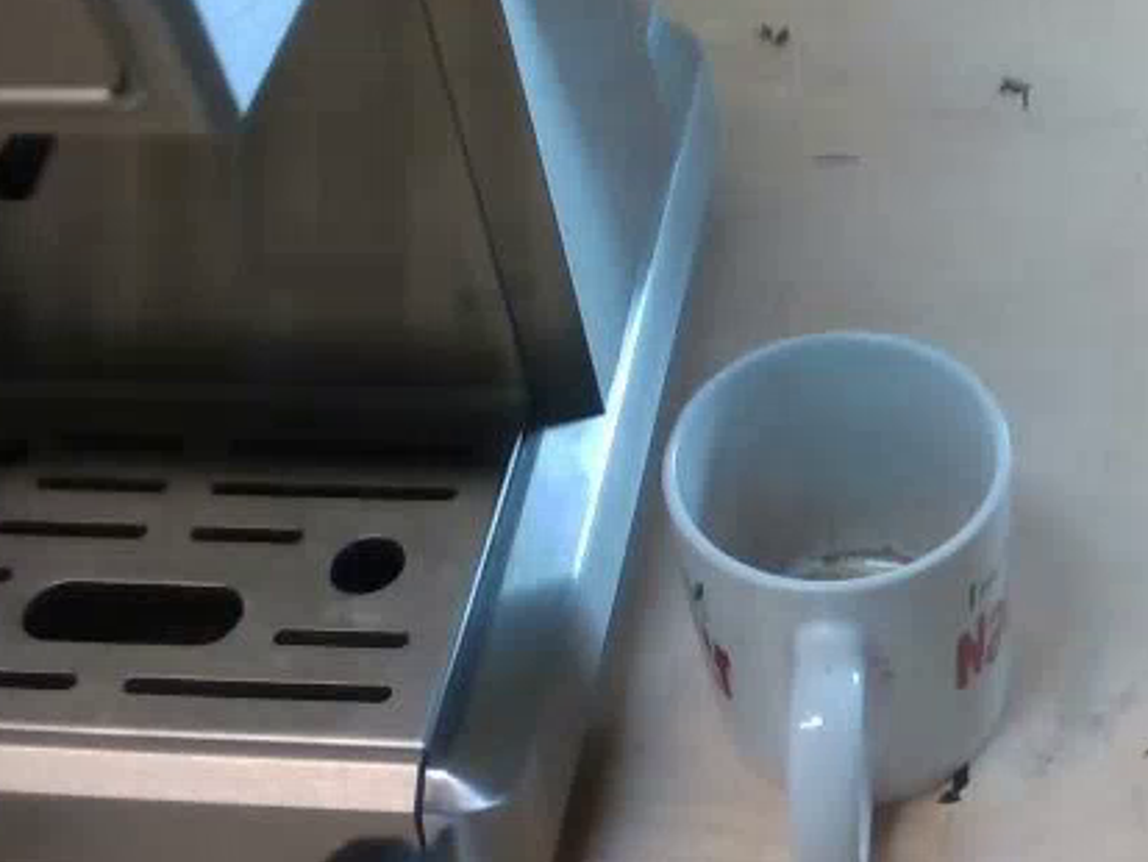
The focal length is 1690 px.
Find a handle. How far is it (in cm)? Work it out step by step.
Location: (824, 763)
Edges: (788, 764), (868, 764)
Size in the image = 868 - 788 = 80 px
Physical size ≈ 1.8 cm
Depth = focal length · physical size / size in the image = 1690 · 1.8 / 80 = 38.0 cm
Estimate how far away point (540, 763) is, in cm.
40.6
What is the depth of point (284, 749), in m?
0.40
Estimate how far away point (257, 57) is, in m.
0.27
